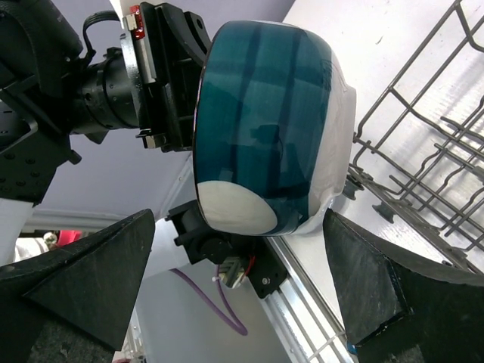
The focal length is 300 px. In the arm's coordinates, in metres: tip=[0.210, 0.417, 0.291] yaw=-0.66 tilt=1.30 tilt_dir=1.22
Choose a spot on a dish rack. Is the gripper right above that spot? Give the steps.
Dish rack: at (420, 162)
Going straight down, the gripper lands at: (429, 245)
Offset right in the image ≈ 0.006 m, ignoring height (the point only appears left of the landing spot because of the viewpoint)
Offset up in the image ≈ 0.093 m
Image right, in the arm's axes = (cos(yaw), sin(yaw)) = (cos(-0.66), sin(-0.66)) = (0.790, -0.613)
Image up, in the arm's axes = (-sin(yaw), cos(yaw)) = (0.613, 0.790)
Move = offset right × image right + offset up × image up = 0.006 × (0.790, -0.613) + 0.093 × (0.613, 0.790) = (0.062, 0.070) m
Goal = tip + move = (0.210, 0.417) + (0.062, 0.070) = (0.272, 0.487) m
Length of the move = √(0.062² + 0.070²) = 0.094 m
Lined up (within 0.02 m)? 0.094 ≥ 0.02, so no
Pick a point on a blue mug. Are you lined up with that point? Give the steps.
Blue mug: at (274, 117)
Going straight down, the gripper lands at: (429, 245)
Offset right in the image ≈ 0.044 m, ignoring height (the point only appears left of the landing spot because of the viewpoint)
Offset up in the image ≈ 0.031 m
Image right, in the arm's axes = (cos(yaw), sin(yaw)) = (cos(-0.66), sin(-0.66)) = (0.790, -0.613)
Image up, in the arm's axes = (-sin(yaw), cos(yaw)) = (0.613, 0.790)
Move = offset right × image right + offset up × image up = 0.044 × (0.790, -0.613) + 0.031 × (0.613, 0.790) = (0.054, -0.002) m
Goal = tip + move = (0.210, 0.417) + (0.054, -0.002) = (0.264, 0.415) m
Length of the move = √(0.054² + (-0.002)²) = 0.054 m
Lined up (within 0.02 m)? 0.054 ≥ 0.02, so no
